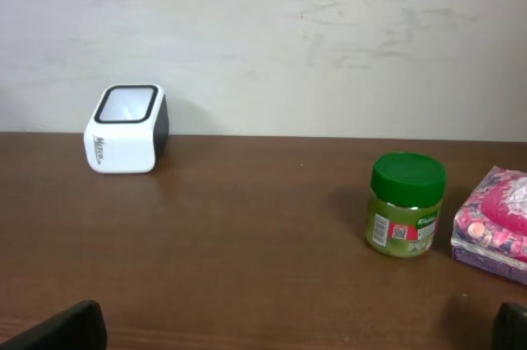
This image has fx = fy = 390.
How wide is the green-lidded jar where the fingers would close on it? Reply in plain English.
A grasp on the green-lidded jar requires a jaw opening of about 6.0 cm.
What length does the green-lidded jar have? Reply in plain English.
At its longest, the green-lidded jar measures roughly 10.0 cm.
